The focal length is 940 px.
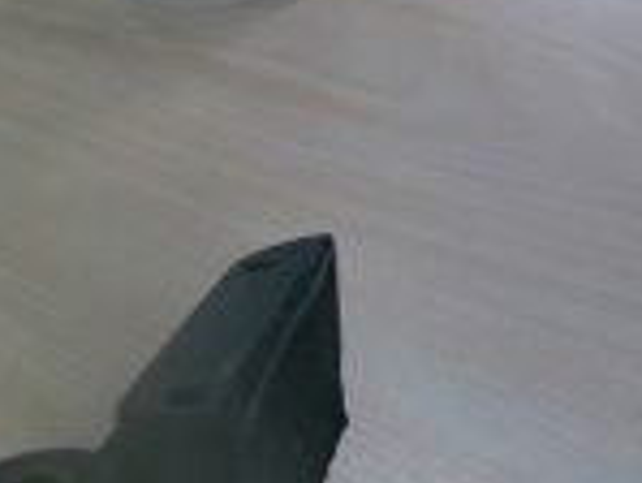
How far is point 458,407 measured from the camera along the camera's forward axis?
0.16 meters

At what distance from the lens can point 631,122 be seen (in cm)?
18.8

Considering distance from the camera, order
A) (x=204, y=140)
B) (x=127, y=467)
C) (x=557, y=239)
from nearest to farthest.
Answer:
(x=127, y=467) → (x=557, y=239) → (x=204, y=140)

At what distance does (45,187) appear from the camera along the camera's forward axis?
22.8 centimetres

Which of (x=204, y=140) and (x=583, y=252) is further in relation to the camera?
(x=204, y=140)

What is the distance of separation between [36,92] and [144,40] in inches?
1.14

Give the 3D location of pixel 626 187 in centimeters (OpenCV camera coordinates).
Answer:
(6.0, -1.1, 17.8)

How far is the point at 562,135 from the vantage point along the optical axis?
19.2 centimetres

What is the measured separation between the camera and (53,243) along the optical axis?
215 mm

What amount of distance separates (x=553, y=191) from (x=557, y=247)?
0.01m

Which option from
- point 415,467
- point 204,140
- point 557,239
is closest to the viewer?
point 415,467

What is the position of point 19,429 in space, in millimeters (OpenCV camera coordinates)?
(-53, 34, 186)

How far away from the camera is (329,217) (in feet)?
0.64

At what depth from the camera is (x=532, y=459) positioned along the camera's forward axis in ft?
0.49

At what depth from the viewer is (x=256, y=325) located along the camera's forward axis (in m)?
0.08

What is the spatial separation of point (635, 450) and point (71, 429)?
3.99 inches

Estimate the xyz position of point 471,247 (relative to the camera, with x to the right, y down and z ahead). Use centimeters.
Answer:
(3.0, 0.1, 18.0)

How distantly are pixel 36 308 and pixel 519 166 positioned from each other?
0.333ft

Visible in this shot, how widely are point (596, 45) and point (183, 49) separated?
0.341ft

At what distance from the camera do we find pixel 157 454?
0.237ft

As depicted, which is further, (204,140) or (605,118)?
(204,140)
